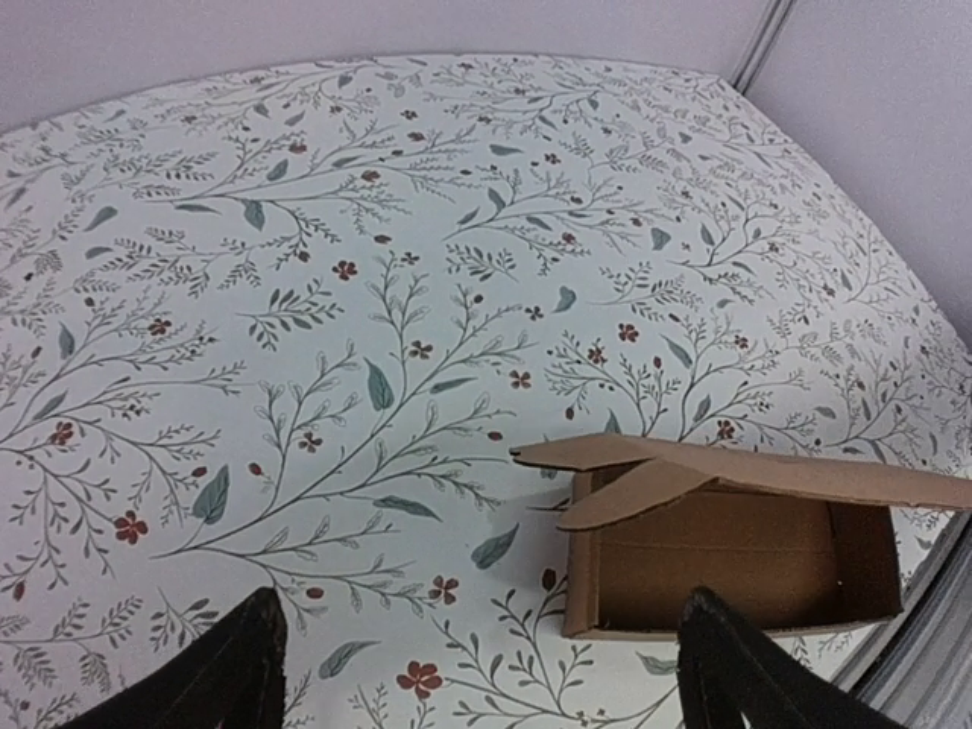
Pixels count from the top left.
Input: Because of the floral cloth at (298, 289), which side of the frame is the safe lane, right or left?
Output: right
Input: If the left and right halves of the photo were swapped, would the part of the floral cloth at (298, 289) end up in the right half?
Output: yes
